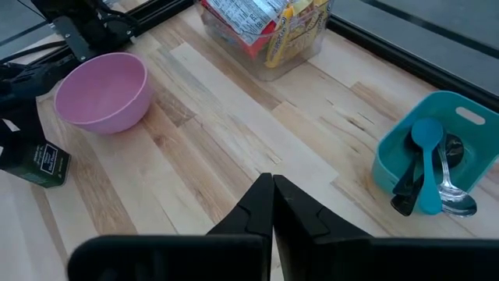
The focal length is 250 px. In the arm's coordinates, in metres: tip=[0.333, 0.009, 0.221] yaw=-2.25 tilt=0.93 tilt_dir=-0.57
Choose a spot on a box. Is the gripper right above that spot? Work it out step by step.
Box: pixel (35, 162)
Going straight down, the gripper lands at: (285, 260)
Gap right in the picture ≈ -0.341 m
Gap up in the picture ≈ 0.122 m
Picture right, in the arm's axes = (cos(yaw), sin(yaw)) = (cos(-2.25), sin(-2.25)) = (-0.628, -0.778)
Picture up, in the arm's axes = (-sin(yaw), cos(yaw)) = (0.778, -0.628)
Move = gap right * picture right + gap up * picture up = -0.341 * (-0.628, -0.778) + 0.122 * (0.778, -0.628) = (0.309, 0.189) m
Target = tip + move = (0.333, 0.009) + (0.309, 0.189) = (0.642, 0.198) m
Length of the move = sqrt(0.309^2 + 0.189^2) = 0.362 m
Lined up (within 0.02 m)? 0.362 >= 0.02, so no
